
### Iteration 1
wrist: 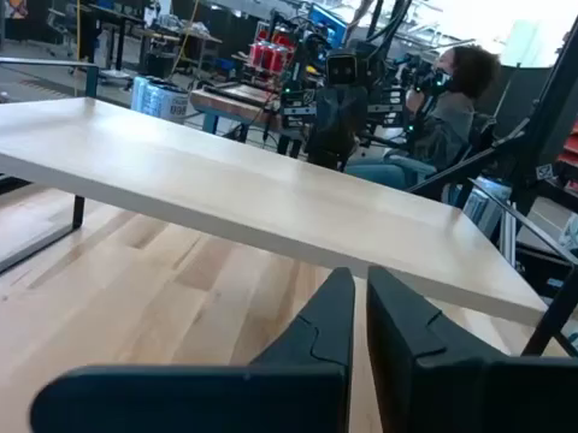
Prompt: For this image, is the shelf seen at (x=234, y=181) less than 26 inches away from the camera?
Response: Yes

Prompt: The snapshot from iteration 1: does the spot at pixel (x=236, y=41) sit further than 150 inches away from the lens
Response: Yes

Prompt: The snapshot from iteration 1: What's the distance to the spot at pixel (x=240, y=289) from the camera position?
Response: 16.9 inches


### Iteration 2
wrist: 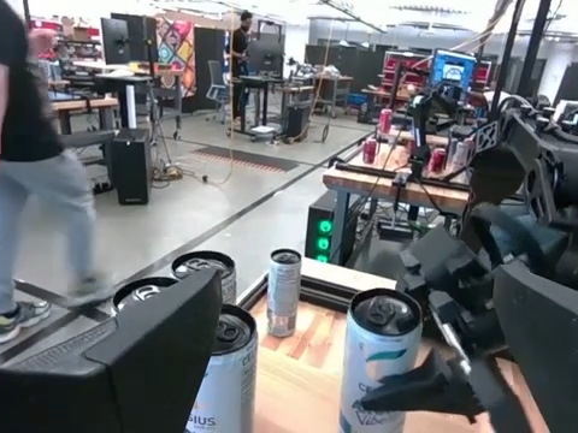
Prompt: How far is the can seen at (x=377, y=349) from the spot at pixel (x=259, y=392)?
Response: 7.4 inches


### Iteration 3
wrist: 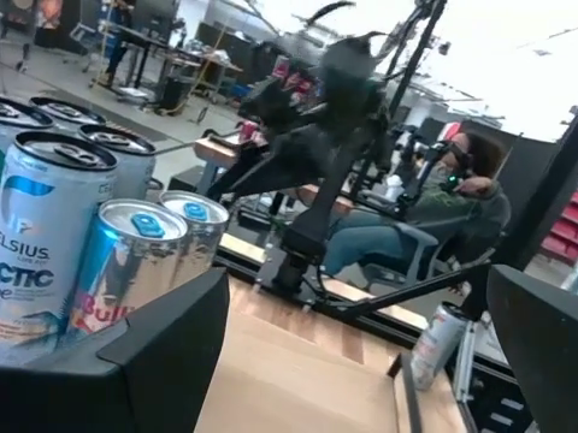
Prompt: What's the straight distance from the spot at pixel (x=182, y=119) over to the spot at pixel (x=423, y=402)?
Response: 222.9 inches

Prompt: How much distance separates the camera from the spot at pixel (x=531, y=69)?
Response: 172.4 inches

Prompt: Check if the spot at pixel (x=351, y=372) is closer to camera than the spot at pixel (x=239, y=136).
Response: Yes

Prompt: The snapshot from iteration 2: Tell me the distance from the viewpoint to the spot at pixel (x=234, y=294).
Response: 14.0 inches

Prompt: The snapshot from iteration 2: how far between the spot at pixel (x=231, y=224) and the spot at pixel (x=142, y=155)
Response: 40.6 inches

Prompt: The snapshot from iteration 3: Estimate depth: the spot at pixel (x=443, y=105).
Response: 188.4 inches

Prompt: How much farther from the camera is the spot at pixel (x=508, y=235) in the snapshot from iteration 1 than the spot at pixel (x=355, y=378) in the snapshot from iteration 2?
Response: 14.5 inches

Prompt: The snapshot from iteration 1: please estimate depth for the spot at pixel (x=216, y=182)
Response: 11.0 inches

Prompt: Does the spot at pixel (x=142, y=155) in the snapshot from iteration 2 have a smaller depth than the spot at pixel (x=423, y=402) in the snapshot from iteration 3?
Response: No

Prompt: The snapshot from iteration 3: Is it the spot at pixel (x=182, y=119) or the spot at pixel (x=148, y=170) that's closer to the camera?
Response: The spot at pixel (x=148, y=170)

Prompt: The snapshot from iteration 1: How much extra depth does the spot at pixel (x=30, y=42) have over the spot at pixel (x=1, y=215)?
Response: 196.0 inches

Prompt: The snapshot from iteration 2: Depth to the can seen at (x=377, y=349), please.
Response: 11.3 inches

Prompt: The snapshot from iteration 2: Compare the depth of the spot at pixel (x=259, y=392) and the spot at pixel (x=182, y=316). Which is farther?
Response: The spot at pixel (x=259, y=392)

